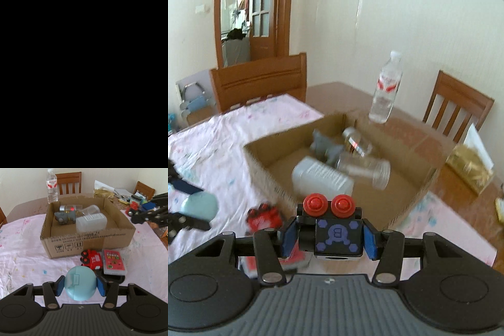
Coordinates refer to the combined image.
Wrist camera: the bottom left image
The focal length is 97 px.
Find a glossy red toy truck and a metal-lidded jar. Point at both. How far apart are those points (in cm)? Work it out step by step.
Glossy red toy truck: at (91, 259), depth: about 23.0 cm
Metal-lidded jar: at (68, 208), depth: about 34.4 cm
Gap across the image: about 20.4 cm
Depth gap = 34.4 - 23.0 = 11.4 cm
Straight-line distance = sqrt(gap across the image^2 + depth gap^2) = sqrt(20.4^2 + 11.4^2) = 23.4 cm
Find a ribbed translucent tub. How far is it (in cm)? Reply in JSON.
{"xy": [91, 223], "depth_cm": 24.3}
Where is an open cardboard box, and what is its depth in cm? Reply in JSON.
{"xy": [87, 240], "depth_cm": 22.9}
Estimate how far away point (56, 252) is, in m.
0.240
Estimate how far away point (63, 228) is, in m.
0.314
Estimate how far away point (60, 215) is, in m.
0.296
